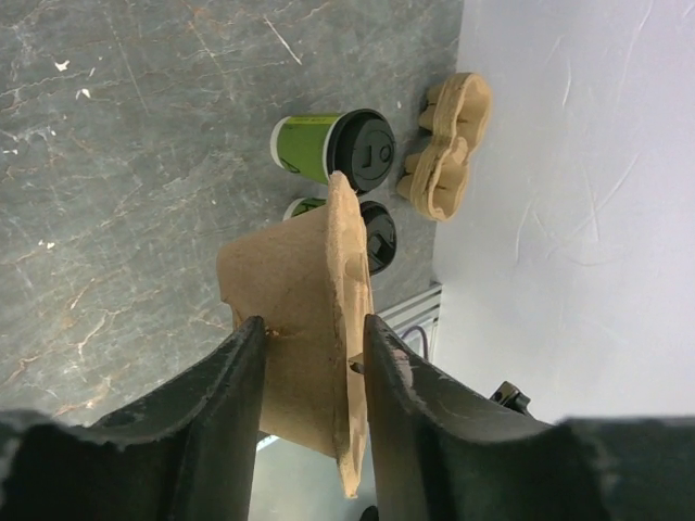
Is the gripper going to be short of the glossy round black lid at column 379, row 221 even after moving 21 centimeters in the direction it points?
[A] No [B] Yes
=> B
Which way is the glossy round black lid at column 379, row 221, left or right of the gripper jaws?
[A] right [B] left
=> A
